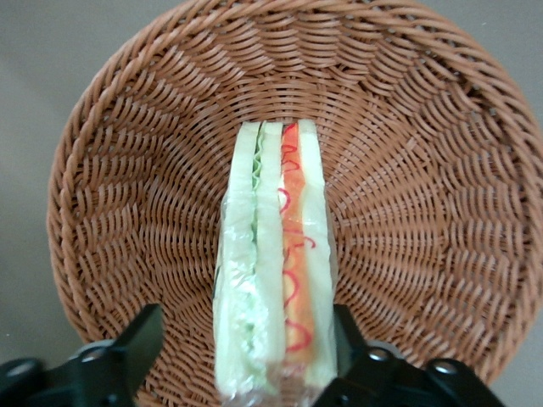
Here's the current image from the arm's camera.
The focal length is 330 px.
**is the sandwich at column 272, row 254 left of the jaws
Return a boolean.**
false

**on the wrist cam picture how far up or down is the sandwich at column 272, row 254 from where the fingers aim
Tell me briefly.**
About 3.4 cm up.

